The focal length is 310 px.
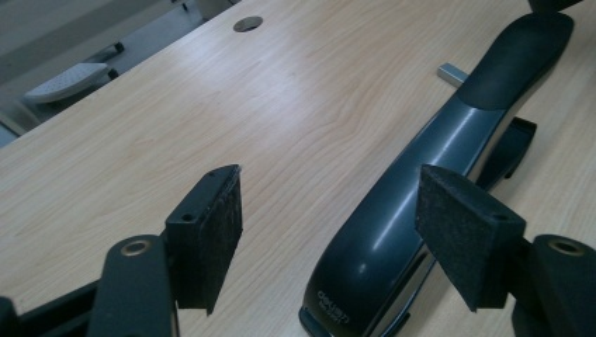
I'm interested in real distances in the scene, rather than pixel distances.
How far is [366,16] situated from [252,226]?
340 millimetres

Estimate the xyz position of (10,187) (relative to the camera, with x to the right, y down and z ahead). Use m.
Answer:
(-0.331, 0.022, 0.348)

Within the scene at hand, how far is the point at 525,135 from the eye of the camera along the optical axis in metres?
0.236

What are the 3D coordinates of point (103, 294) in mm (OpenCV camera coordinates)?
(-35, 22, 54)

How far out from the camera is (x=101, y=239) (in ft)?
0.902

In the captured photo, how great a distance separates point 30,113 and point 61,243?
1720mm

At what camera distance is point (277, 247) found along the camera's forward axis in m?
0.236

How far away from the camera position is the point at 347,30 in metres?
0.411

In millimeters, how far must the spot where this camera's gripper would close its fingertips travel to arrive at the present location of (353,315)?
73

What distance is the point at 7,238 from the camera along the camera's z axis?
0.299 m

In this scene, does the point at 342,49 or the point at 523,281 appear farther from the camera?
the point at 342,49

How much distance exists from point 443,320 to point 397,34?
1.084 ft

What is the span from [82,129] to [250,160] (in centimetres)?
25.6

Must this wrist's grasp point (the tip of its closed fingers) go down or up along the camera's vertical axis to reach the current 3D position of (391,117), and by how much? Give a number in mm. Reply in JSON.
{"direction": "up", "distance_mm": 57}

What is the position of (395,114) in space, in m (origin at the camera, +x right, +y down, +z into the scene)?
(0.095, -0.053, 0.298)

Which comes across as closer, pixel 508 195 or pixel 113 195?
pixel 508 195

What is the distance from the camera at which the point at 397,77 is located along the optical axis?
0.330 meters

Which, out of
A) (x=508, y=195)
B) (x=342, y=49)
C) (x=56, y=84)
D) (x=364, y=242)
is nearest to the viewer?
(x=364, y=242)

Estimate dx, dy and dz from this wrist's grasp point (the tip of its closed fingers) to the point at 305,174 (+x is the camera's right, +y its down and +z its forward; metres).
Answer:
(-0.003, -0.002, 0.160)

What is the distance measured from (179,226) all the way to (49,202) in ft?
1.131

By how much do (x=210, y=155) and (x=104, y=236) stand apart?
121 millimetres

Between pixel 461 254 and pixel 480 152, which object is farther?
pixel 480 152

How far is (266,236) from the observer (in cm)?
24.4

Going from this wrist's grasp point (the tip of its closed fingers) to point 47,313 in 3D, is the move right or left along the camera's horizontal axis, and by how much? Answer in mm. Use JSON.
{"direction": "left", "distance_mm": 57}

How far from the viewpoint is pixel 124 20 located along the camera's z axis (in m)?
1.281

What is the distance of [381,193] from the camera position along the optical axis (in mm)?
158

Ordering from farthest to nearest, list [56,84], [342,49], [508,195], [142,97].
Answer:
[56,84], [142,97], [342,49], [508,195]
